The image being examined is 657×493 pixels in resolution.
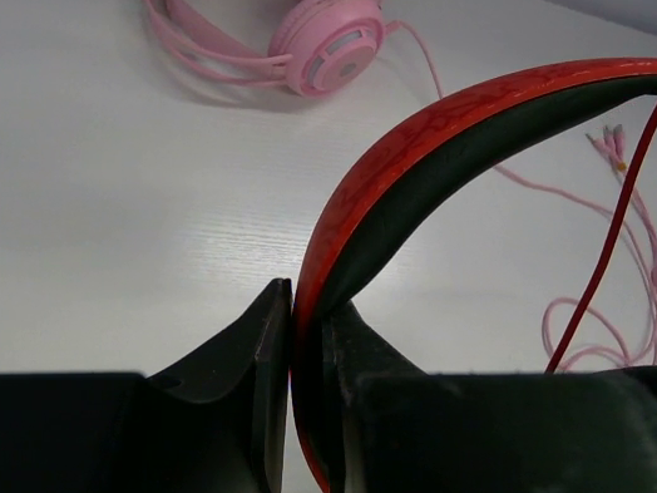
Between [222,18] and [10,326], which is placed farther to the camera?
[222,18]

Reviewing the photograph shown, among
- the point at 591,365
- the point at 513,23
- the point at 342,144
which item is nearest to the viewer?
the point at 342,144

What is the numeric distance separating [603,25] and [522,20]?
150mm

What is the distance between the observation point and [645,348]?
552 mm

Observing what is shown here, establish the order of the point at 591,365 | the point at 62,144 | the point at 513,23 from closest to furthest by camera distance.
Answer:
the point at 62,144
the point at 591,365
the point at 513,23

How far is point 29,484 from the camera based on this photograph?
0.029 metres

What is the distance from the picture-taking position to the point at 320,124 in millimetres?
465

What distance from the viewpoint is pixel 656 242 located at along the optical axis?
23.51 inches

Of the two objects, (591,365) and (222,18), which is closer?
(222,18)

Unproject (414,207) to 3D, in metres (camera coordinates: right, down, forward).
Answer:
(0.020, -0.009, 0.113)

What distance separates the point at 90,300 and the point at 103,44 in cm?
21.5

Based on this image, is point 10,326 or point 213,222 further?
point 213,222

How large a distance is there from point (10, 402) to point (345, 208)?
8.8 centimetres

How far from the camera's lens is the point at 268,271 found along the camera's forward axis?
1.359 ft

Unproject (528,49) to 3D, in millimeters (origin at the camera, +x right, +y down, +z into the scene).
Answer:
(246, -243, 597)

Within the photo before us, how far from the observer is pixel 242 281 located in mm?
404

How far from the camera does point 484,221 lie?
510 millimetres

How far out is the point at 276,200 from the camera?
1.414 feet

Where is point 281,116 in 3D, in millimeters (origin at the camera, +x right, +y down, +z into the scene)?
(-44, -121, 451)

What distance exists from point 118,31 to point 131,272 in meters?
0.209

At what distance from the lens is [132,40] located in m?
0.415

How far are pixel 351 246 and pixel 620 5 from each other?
29.30 inches

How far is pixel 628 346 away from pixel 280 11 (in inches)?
20.34
